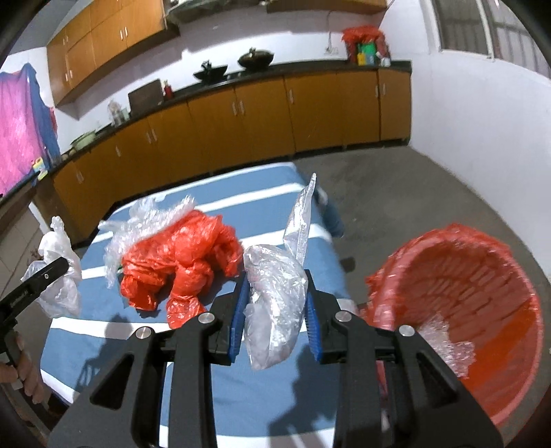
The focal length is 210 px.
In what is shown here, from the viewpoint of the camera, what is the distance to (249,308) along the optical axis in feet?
0.316

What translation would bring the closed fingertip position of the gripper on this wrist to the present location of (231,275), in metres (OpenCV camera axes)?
(-0.055, 0.027, 0.125)

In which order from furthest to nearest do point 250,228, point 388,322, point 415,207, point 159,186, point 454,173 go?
point 159,186 > point 454,173 > point 415,207 > point 250,228 > point 388,322

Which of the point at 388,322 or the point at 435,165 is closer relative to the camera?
the point at 388,322

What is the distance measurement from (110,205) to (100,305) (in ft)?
6.573

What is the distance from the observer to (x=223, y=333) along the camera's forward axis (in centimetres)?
7.2

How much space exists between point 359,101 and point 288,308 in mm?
1826

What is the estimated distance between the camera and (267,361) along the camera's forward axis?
0.260ft

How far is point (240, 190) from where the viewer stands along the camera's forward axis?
436 millimetres

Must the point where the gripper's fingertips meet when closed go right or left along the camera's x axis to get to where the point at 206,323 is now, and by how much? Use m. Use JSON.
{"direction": "left", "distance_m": 0.028}

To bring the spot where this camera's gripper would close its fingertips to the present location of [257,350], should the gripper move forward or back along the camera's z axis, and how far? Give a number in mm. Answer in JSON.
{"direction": "back", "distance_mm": 47}

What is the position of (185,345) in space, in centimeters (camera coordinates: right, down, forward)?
(-3.2, 4.3, 6.1)

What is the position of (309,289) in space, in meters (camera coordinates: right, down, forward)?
(0.017, 0.033, 0.102)

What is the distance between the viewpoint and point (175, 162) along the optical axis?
5.283ft

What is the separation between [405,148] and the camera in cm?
168.8

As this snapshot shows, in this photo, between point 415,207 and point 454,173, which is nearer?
point 415,207

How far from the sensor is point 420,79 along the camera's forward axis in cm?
115.1

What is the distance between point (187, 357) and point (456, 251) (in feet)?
1.116

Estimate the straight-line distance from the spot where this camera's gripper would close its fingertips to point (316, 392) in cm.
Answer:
11.4

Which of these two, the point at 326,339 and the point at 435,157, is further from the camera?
the point at 435,157

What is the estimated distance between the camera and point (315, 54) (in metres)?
1.581

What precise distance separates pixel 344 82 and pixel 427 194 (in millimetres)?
1040

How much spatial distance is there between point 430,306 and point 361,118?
5.490 feet

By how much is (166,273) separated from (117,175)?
1956mm

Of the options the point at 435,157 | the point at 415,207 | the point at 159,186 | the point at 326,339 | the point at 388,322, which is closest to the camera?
the point at 326,339

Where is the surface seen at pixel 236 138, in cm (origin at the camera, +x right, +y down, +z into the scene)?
(-30.4, -67.9, 156.1)

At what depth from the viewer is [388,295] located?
19.1 cm
